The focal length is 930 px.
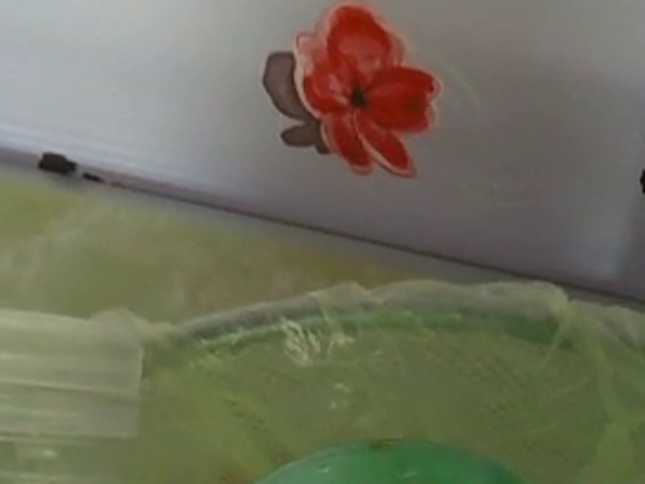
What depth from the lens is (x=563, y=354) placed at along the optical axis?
0.629 ft

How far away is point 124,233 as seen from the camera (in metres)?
0.546

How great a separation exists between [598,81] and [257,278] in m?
0.226

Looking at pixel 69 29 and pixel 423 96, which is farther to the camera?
pixel 69 29

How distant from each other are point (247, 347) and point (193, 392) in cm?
1.4

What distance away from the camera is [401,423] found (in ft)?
0.652

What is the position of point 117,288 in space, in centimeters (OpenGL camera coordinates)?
(-11.4, -2.5, -52.8)

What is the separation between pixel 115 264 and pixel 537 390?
380 millimetres

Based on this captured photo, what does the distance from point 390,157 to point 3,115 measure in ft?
0.792

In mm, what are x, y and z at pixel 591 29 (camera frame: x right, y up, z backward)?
(107, 84, -358)

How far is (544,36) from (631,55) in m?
0.036

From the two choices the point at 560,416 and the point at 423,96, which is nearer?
the point at 560,416

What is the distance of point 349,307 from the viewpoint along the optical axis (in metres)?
0.195

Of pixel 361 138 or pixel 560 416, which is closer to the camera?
pixel 560 416

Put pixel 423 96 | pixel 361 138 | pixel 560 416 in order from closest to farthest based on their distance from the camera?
pixel 560 416
pixel 423 96
pixel 361 138

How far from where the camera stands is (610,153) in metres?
0.415

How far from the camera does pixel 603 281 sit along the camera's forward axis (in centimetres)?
50.2

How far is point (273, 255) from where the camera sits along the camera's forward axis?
53.0 cm

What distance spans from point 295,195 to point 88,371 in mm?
368

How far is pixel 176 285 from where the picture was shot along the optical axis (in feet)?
1.722

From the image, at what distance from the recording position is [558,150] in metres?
0.425

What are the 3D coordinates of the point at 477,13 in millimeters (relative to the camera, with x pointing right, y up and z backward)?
(64, 93, -370)

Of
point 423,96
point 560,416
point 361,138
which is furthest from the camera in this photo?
point 361,138
